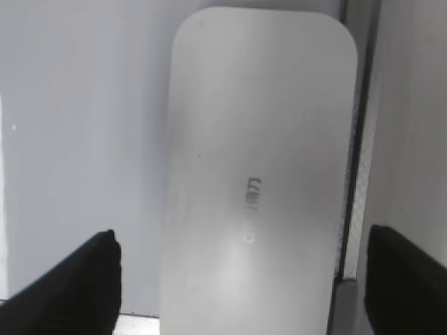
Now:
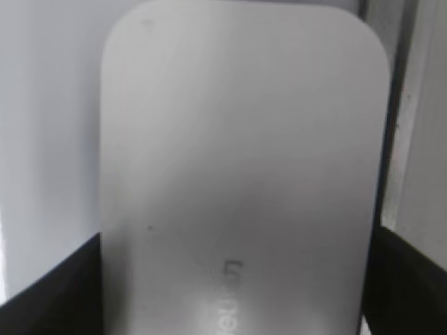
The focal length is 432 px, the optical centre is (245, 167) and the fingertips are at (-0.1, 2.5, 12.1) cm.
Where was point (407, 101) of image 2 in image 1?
[375, 81]
